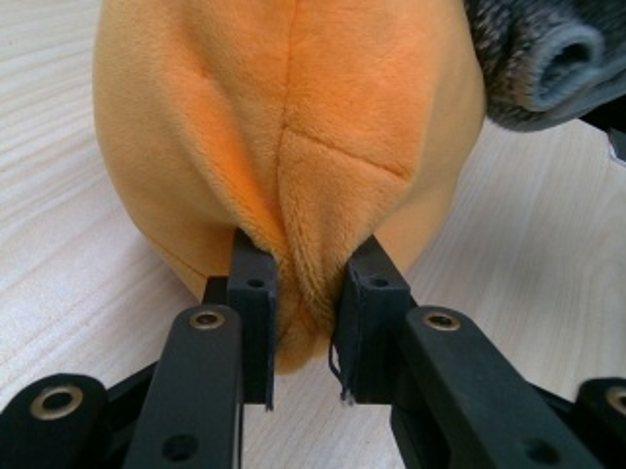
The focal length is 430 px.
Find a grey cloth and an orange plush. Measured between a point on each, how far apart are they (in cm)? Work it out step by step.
Grey cloth: at (570, 53), depth ≈ 11.9 cm
Orange plush: at (288, 112), depth ≈ 8.2 cm
Gap across the image ≈ 8.6 cm
Depth gap = 11.9 − 8.2 = 3.7 cm
Total distance = √(gap across the image² + depth gap²) = √(8.6² + 3.7²) = 9.4 cm
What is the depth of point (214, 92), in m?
0.077
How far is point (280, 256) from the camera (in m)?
0.085
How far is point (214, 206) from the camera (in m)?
0.088
